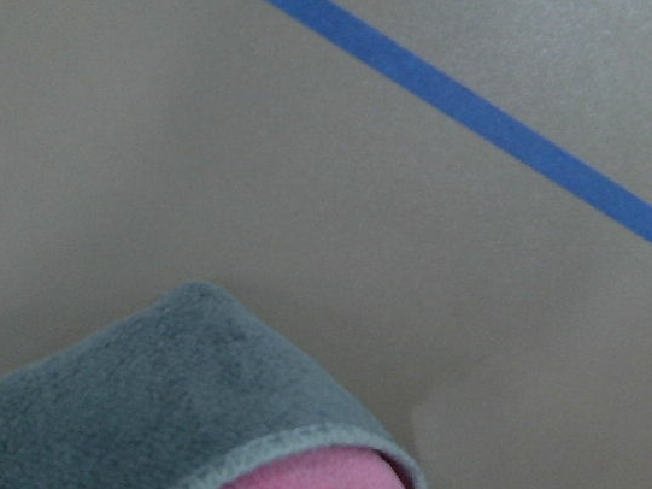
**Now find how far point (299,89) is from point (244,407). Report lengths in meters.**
0.093 m.

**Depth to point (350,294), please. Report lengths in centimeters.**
17.4 cm.

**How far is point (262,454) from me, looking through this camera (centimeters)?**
12.2 cm.

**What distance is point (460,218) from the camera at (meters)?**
0.173 m.

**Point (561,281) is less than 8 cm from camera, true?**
No.

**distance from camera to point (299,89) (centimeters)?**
16.8 cm.

